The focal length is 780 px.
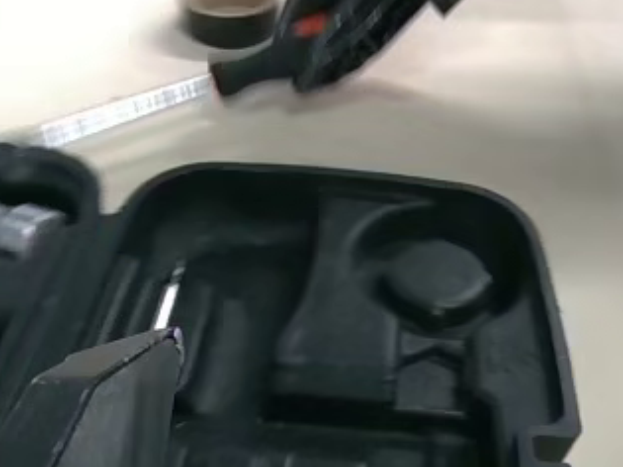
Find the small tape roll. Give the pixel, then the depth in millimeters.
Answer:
[232,6], 423 millimeters

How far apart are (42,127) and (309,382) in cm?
19.0

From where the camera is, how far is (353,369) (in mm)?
220

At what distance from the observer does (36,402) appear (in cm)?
7.5

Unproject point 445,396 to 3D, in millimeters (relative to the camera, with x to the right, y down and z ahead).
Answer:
(39, 47, 220)

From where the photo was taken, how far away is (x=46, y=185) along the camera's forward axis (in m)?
0.285

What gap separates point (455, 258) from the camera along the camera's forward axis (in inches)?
10.14

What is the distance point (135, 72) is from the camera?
1.247ft

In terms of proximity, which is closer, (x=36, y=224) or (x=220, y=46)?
(x=36, y=224)

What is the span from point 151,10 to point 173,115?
100 millimetres

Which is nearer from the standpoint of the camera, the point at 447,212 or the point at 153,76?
the point at 447,212

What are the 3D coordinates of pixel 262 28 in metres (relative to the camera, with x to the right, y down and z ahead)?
(-0.023, -0.099, 0.398)

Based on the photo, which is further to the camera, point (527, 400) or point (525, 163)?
point (525, 163)

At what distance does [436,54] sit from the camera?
0.391 m

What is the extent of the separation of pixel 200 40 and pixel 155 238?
0.166 m

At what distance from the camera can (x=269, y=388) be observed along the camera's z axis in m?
0.219

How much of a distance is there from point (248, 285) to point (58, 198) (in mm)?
76

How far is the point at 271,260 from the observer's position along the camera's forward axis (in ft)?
0.891
